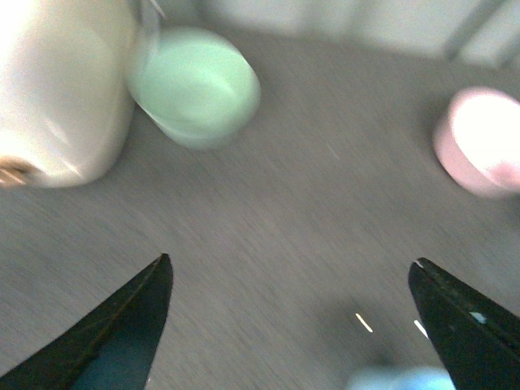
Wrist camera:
How far ahead along the tool axis is the green bowl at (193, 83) from the TCP, in centimetres? A rough figure will do.
Answer: about 29 centimetres
How much left-right adjustment before the fingers are lined up with the green bowl, in centimetres? A rough figure will do.
Answer: 8 centimetres left
